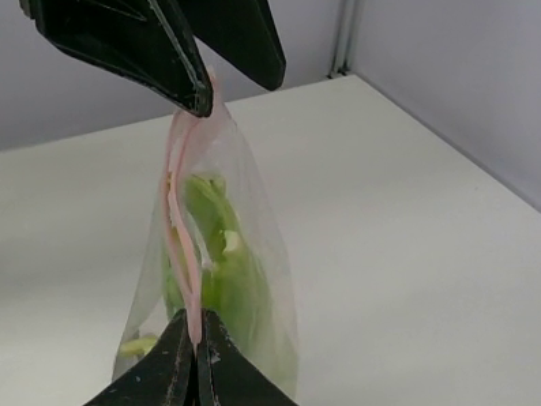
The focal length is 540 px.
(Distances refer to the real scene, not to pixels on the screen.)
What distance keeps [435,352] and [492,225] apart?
0.220 metres

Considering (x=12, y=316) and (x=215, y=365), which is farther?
(x=12, y=316)

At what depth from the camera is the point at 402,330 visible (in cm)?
52.9

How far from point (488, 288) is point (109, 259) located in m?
0.406

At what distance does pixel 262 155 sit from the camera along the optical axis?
29.16 inches

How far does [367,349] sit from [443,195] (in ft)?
0.909

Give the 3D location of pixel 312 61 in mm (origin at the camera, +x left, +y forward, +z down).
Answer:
(-72, 982, -248)

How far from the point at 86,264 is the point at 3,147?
334 mm

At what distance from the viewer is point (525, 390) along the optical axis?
490 mm

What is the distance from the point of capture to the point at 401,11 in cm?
85.9

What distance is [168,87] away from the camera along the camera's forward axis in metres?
0.196

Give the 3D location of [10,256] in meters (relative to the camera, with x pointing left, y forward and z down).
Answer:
(0.284, 0.553, 0.058)

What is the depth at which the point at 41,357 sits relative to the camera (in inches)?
18.18

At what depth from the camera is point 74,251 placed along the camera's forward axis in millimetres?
570

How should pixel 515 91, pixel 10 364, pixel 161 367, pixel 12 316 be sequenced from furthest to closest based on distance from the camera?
pixel 515 91 → pixel 12 316 → pixel 10 364 → pixel 161 367

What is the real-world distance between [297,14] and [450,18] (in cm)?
24.4

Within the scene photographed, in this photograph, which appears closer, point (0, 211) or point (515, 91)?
point (0, 211)

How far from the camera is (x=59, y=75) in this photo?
0.758 m

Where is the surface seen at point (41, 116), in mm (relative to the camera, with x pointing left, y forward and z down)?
(343, 779, -130)

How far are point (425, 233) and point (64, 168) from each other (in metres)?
0.459

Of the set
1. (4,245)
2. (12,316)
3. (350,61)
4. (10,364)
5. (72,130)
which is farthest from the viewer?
(350,61)

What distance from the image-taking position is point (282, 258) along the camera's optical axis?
58.0cm

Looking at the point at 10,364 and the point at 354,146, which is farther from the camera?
the point at 354,146
